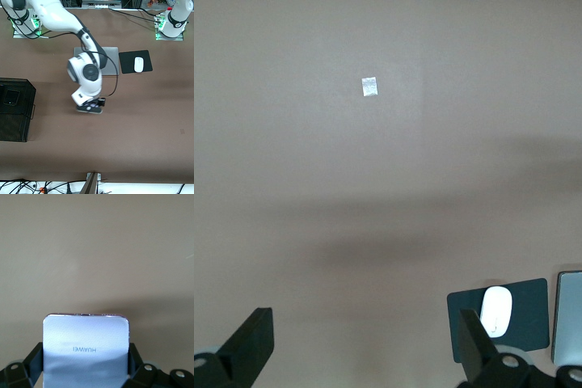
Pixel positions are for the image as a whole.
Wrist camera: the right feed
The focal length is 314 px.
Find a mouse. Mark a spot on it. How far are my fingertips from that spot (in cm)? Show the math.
Where the fingertips would meet: at (365, 316), depth ≈ 16.4 cm
Mouse: at (494, 312), depth ≈ 62.6 cm
Ahead = object depth - fingertip depth = 62.6 - 16.4 = 46.2 cm
Right of the fingertips ≈ 22.9 cm
Down from the fingertips ≈ 16.9 cm
Total distance = √(ahead² + right² + down²) = √(46.2² + 22.9² + 16.9²) = 54.3 cm
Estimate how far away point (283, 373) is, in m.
0.642
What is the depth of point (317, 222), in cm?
58.4
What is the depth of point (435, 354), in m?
0.651
